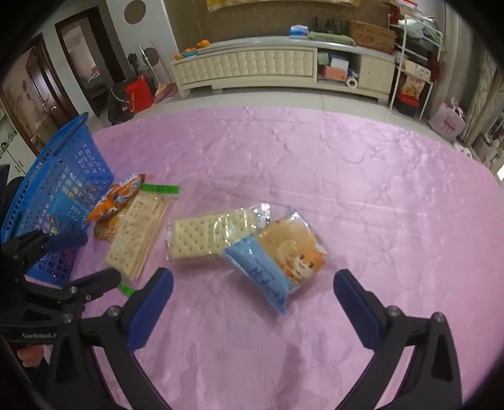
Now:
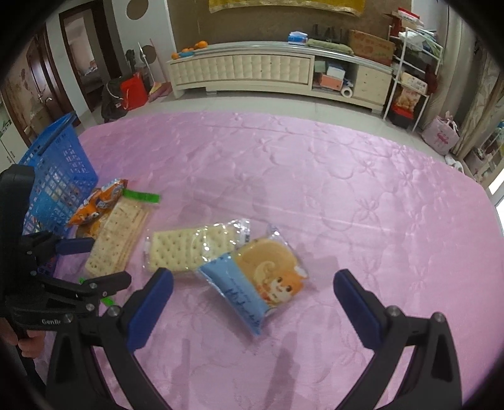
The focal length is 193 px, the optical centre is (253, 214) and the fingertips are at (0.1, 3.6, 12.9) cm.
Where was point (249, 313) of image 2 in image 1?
[274, 291]
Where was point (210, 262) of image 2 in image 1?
[234, 244]
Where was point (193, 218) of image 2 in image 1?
[213, 206]
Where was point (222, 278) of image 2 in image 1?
[247, 259]
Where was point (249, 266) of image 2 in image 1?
[271, 245]
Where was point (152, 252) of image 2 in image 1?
[175, 240]
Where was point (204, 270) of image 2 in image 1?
[228, 252]
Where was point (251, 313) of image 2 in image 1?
[276, 291]
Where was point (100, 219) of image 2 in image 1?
[119, 214]
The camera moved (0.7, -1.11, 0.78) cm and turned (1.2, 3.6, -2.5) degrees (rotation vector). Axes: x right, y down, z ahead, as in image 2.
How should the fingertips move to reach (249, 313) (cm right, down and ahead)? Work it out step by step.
Same point in image 1: (274, 291)
Lens distortion: too large to triangulate
Depth by eye: about 12.7 cm
Right of the camera: about -0.3 cm
Down from the camera: about 7.2 cm
Offset = (right, down, depth) - fingertips = (-0.3, 7.2, 12.7) - (0.1, 3.6, 12.9) = (-0.4, 3.6, -0.2) cm
Would closing now pinch that exact spot? no
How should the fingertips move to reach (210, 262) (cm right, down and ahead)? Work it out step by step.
Same point in image 1: (234, 244)
Lens distortion: too large to triangulate
Depth by eye: about 14.2 cm
Right of the camera: about -3.3 cm
Down from the camera: about 3.7 cm
Offset = (right, down, depth) - fingertips = (-3.3, 3.7, 14.2) - (0.1, 3.6, 12.9) = (-3.4, 0.1, 1.3) cm
Would closing now pinch that exact spot? maybe
